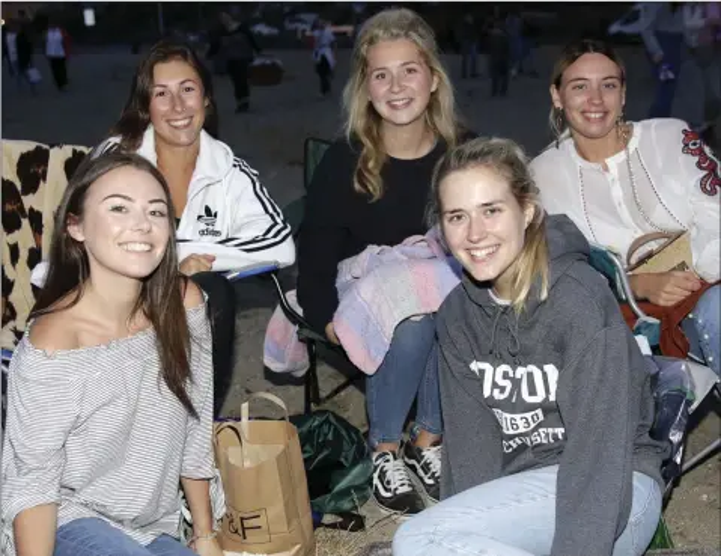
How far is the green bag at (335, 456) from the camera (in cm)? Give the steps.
Endpoints: (323, 409), (348, 512)
Actual size ≈ 35.3 cm
Apparent size = sqrt((348 - 323)^2 + (512 - 409)^2) = 106 px
Focal length ≈ 1140 px
Distance from the camera = focal length * actual size / apparent size = 1140 * 35.3 / 106 = 379.6 cm
